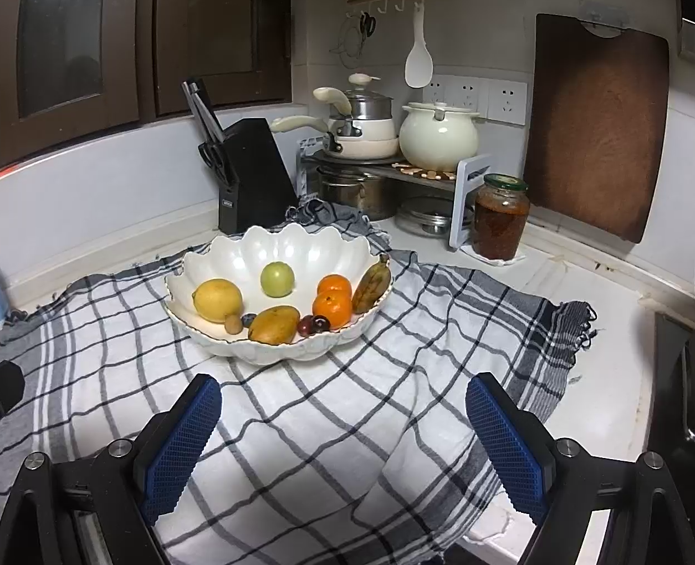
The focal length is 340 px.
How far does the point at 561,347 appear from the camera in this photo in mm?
376

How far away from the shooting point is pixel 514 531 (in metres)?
0.194

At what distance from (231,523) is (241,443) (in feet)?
0.259

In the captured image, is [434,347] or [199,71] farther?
[199,71]

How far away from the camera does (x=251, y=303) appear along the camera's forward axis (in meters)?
0.455

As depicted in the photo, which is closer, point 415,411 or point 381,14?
point 415,411

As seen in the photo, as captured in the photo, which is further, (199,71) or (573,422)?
(199,71)

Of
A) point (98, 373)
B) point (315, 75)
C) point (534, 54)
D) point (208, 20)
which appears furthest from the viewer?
point (315, 75)

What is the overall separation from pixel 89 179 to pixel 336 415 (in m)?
0.598

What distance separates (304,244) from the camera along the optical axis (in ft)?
1.728

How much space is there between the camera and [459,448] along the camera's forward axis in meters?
0.272

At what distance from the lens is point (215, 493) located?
0.227 meters

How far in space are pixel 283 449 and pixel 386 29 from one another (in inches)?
31.20

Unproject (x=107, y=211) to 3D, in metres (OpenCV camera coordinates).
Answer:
(-0.469, -0.138, 0.538)

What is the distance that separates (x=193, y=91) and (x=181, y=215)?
0.271 m

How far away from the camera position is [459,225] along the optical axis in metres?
0.571

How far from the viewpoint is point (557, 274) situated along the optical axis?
552 millimetres

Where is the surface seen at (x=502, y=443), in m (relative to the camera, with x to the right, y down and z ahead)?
(0.042, 0.044, 0.079)

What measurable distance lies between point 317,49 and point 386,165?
1.221ft

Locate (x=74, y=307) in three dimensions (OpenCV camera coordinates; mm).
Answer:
(-459, 43, 440)

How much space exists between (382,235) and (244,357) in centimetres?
40.8

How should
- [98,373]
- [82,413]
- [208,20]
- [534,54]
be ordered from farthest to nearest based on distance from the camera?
[208,20] > [534,54] > [98,373] > [82,413]

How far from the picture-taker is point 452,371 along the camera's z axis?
1.164 feet
